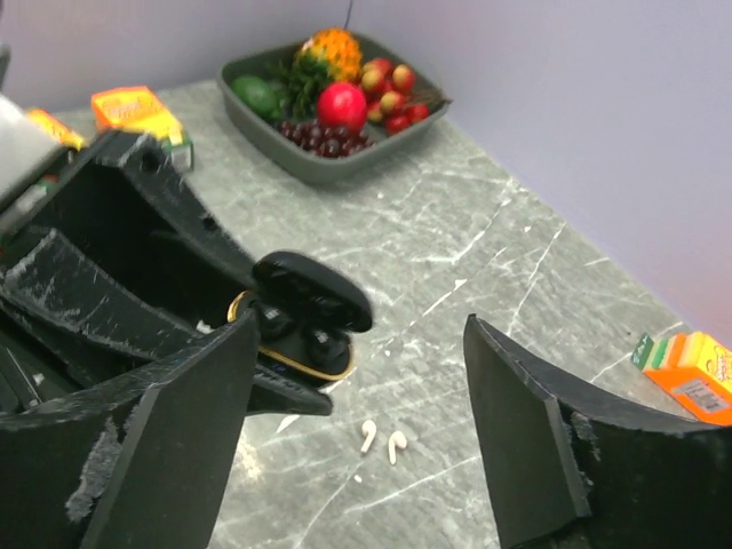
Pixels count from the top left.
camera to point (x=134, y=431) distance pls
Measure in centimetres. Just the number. 7.6
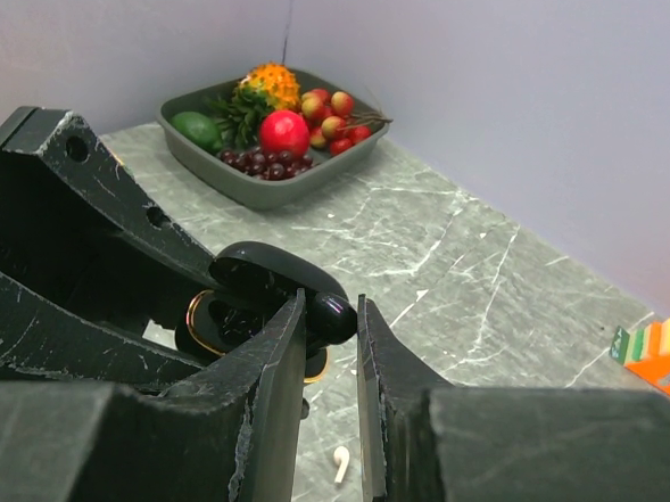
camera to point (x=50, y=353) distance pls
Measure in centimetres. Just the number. 11.8
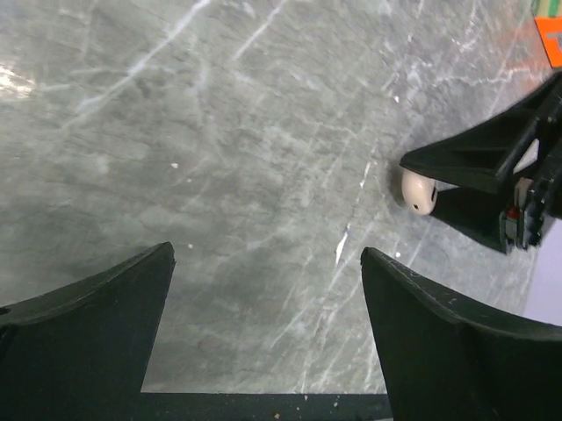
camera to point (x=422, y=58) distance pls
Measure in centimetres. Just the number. 31.5
